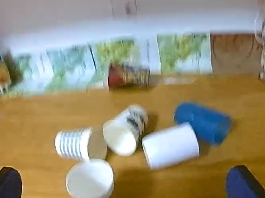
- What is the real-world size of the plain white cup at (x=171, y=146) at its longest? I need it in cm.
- Probably 9.4 cm.
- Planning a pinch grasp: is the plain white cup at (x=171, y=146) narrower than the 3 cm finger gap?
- No.
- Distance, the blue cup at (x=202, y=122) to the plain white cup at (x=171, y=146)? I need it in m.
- Looks like 0.076 m.
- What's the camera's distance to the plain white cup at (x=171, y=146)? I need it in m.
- It's 0.402 m away.
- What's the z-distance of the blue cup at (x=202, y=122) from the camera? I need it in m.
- About 0.427 m from the camera.
